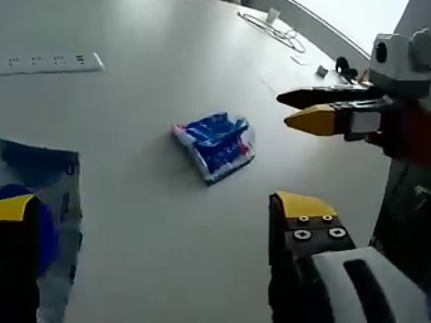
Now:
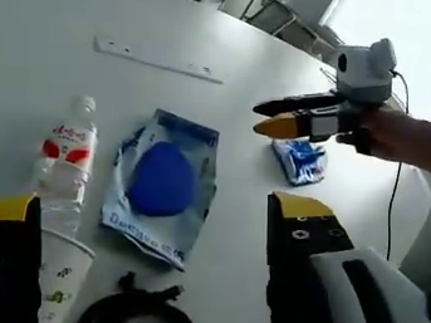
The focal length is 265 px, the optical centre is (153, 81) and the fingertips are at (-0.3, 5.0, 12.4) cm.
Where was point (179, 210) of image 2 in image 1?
[39, 274]
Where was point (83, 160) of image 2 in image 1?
out of view
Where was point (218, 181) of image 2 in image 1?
[85, 222]
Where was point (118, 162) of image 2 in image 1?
out of view
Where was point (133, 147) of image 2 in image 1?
out of view
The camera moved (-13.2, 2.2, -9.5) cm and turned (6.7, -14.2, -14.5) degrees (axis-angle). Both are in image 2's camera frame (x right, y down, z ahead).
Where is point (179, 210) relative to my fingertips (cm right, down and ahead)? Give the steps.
Match in image 1: (39, 274)
Lens distortion: too large to triangulate
Depth: about 27.6 cm
Right of the camera: about 2.9 cm
Down from the camera: about 14.7 cm
Offset = (right, down, depth) - fingertips = (2.9, 14.7, 27.6) - (-0.3, 5.0, 12.4) = (3.2, 9.7, 15.2) cm
Between the fingers? no
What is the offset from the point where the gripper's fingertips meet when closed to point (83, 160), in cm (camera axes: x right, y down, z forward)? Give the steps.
Match in image 1: out of view, so can't triangulate
Depth: about 22.9 cm
Right of the camera: about -6.4 cm
Down from the camera: about 7.2 cm
Offset = (right, down, depth) - fingertips = (-6.4, 7.2, 22.9) - (-0.3, 5.0, 12.4) = (-6.1, 2.2, 10.5) cm
Between the fingers? no
